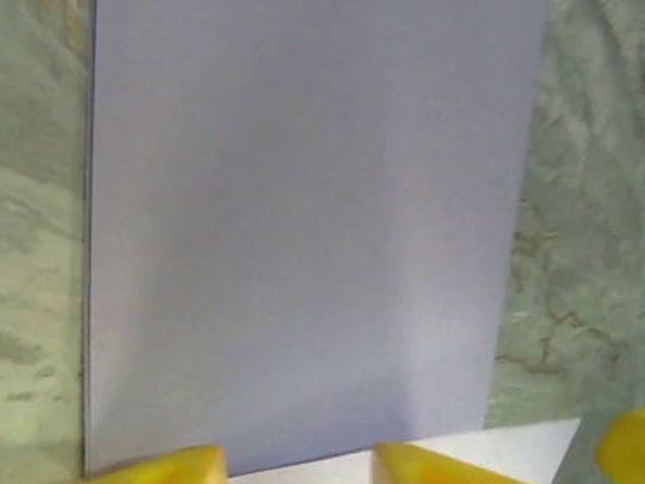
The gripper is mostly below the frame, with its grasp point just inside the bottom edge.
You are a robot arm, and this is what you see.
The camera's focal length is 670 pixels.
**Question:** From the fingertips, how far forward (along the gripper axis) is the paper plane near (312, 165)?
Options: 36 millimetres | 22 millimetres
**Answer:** 36 millimetres

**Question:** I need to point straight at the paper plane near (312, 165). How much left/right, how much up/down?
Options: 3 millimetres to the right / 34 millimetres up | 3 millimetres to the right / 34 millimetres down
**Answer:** 3 millimetres to the right / 34 millimetres up

